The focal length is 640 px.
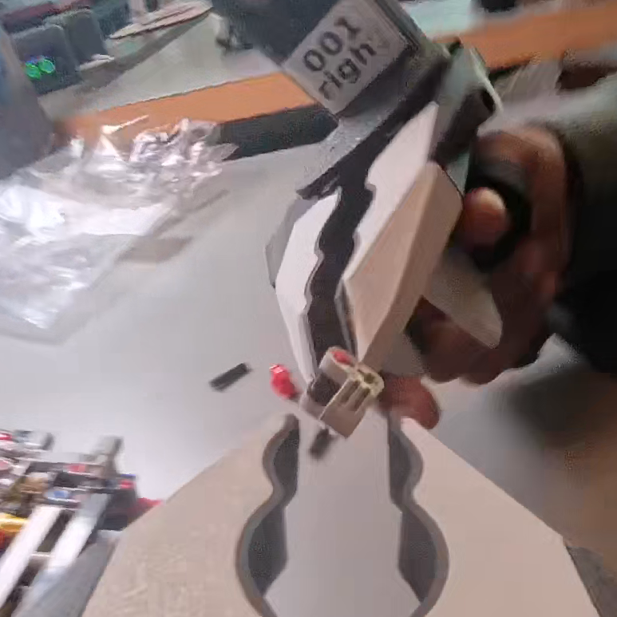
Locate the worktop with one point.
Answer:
(616,546)

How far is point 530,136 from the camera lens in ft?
0.874

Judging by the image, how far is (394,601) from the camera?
0.690ft

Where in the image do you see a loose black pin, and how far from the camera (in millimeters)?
(229, 376), 361 millimeters

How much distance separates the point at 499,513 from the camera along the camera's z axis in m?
0.095

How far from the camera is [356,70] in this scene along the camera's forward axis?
0.280m

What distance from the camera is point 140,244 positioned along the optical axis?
58.0cm
